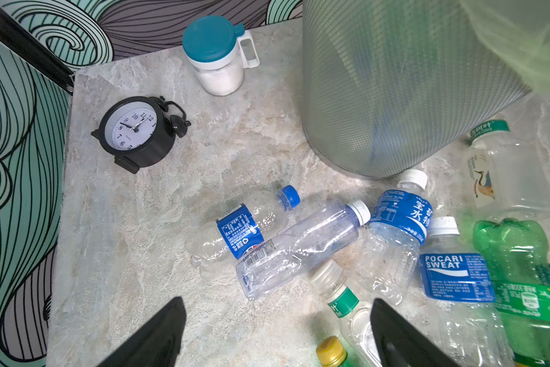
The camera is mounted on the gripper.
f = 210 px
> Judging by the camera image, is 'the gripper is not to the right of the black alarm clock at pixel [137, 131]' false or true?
false
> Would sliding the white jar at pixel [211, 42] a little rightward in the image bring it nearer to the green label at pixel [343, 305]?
yes
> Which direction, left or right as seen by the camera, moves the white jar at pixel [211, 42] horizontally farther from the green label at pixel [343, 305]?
left
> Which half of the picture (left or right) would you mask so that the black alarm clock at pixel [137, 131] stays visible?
right
